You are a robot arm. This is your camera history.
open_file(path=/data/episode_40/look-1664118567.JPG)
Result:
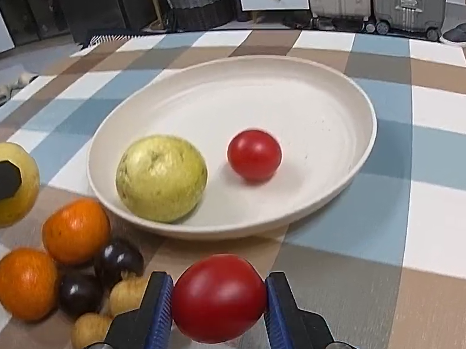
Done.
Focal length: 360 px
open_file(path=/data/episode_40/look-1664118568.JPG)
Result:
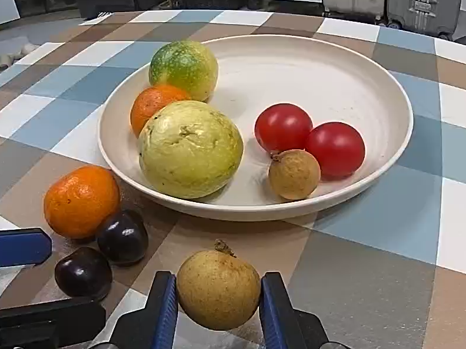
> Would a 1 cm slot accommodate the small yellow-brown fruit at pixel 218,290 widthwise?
No.
